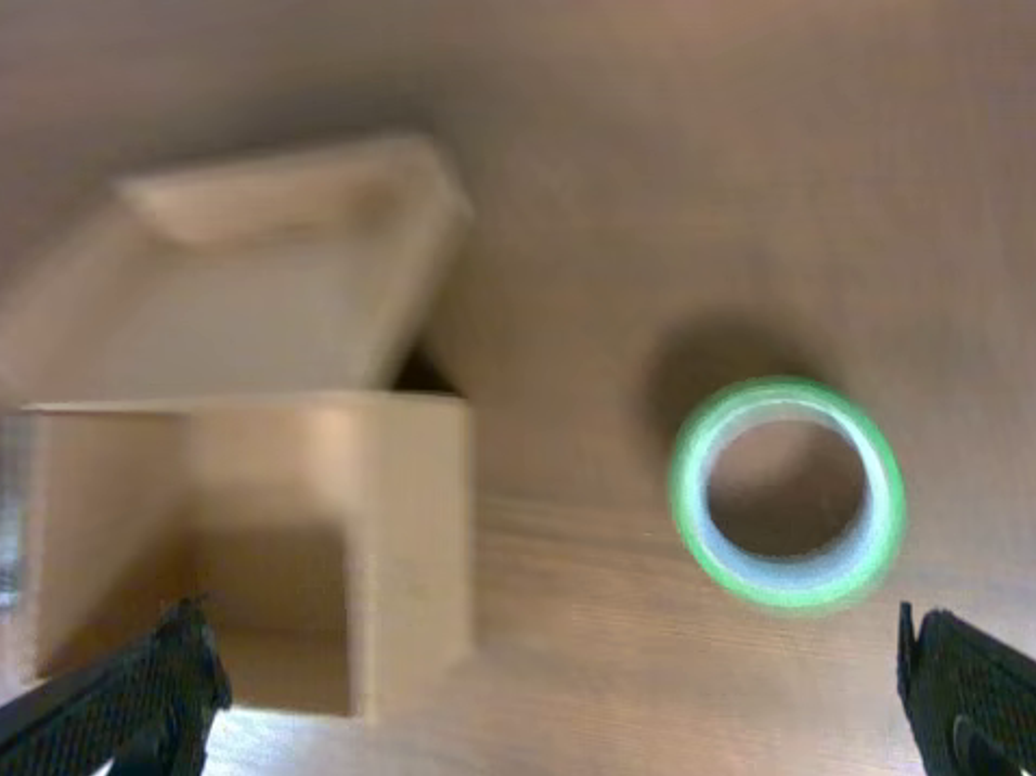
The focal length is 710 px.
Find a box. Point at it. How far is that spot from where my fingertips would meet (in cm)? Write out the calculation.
Where the fingertips would meet: at (564, 646), depth ~ 9.5 cm
Box: at (252, 480), depth ~ 42.6 cm
Forward = object depth - fingertip depth = 42.6 - 9.5 = 33.1 cm
Right of the fingertips ~ -19.0 cm
Down from the fingertips ~ 2.1 cm
Straight-line distance = sqrt(forward**2 + right**2 + down**2) = sqrt(33.1**2 + (-19.0)**2 + 2.1**2) = 38.2 cm
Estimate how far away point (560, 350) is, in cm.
37.7
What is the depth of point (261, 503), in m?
0.424
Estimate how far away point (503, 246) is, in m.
0.390
